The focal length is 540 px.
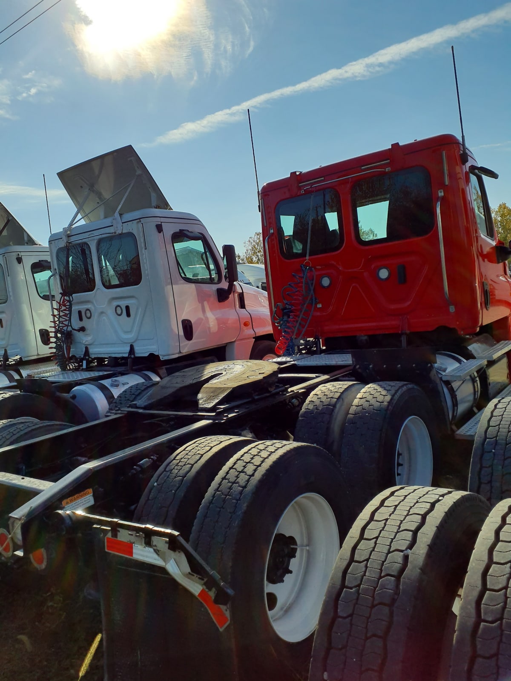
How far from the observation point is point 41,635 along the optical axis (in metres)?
3.12

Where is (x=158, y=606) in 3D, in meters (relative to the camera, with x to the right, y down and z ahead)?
(-0.37, 1.01, 2.04)

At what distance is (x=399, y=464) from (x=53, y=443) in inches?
94.6

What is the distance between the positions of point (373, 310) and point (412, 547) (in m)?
4.01

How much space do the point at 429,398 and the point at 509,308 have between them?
330cm

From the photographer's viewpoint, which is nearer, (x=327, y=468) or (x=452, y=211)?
(x=327, y=468)

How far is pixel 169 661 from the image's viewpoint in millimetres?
2039

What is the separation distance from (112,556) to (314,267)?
4527mm

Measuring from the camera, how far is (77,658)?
2859 millimetres

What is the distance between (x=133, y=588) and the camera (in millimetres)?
2027

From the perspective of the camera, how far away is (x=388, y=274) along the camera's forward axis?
5.59m

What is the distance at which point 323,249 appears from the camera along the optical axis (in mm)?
5977

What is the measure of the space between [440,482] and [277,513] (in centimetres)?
272

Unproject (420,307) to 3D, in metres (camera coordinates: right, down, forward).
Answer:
(1.67, -0.34, 5.48)

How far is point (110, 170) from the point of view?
698 cm

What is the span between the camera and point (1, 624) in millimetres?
3266

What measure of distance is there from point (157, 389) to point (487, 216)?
453 cm

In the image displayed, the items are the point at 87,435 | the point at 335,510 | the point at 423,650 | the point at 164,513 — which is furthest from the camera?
the point at 87,435

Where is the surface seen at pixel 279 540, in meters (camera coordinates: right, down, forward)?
(0.11, 0.93, 2.49)

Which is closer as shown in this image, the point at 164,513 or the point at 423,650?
the point at 423,650

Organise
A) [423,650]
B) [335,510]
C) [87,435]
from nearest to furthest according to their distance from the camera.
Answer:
[423,650]
[335,510]
[87,435]

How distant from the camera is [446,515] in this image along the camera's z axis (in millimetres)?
2035

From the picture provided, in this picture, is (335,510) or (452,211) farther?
(452,211)
